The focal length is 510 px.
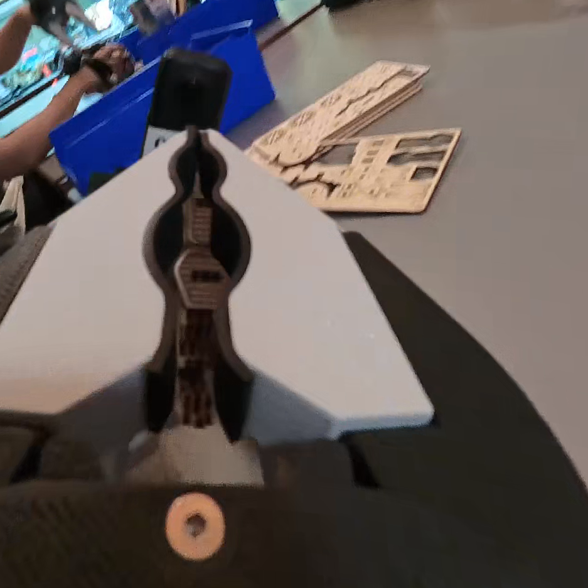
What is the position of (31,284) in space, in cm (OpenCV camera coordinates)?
(-4.3, -0.1, 7.8)

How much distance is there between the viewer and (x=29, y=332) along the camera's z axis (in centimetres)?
7.1

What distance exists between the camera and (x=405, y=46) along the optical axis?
57.6 centimetres

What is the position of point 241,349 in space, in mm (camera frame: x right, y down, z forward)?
(-8, 7, 76)

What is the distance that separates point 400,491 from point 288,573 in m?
0.017

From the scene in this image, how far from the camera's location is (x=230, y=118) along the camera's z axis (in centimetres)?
61.9

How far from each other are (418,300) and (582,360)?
174 mm

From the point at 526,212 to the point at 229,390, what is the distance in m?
0.270

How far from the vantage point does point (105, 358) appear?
7.1 centimetres

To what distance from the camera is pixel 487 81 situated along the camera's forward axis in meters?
0.428

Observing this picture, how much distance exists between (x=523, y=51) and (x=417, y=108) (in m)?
0.097

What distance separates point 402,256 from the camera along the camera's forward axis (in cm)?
32.1

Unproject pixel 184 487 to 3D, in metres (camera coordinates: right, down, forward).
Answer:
(-0.012, 0.020, 0.058)

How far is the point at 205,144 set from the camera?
0.383 feet

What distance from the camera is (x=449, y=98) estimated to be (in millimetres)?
435

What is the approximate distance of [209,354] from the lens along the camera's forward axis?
15.4cm
